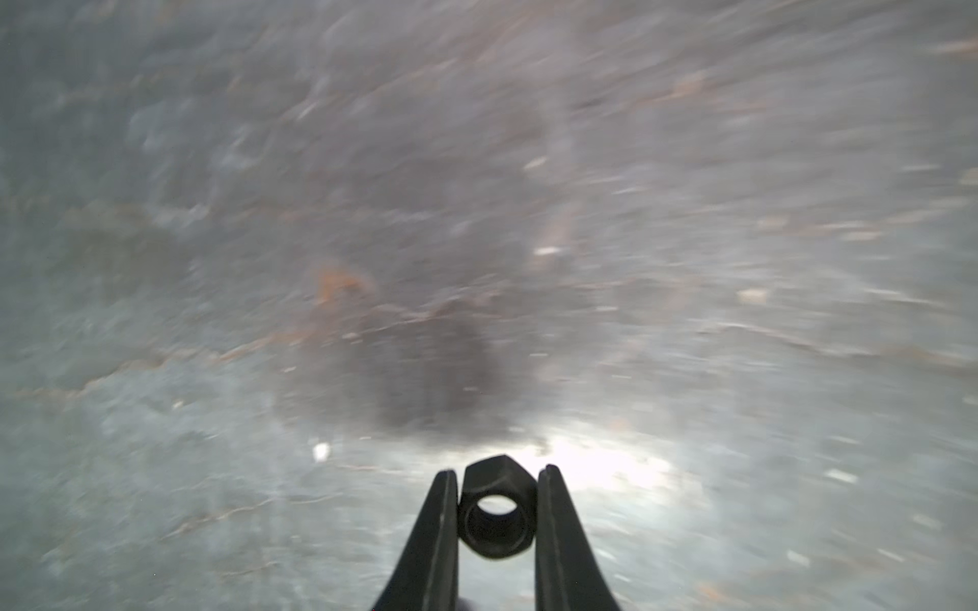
The end effector reaches the held black nut located at <497, 548> with its fingertips after moving zero centimetres right, one centimetre down and one centimetre back.
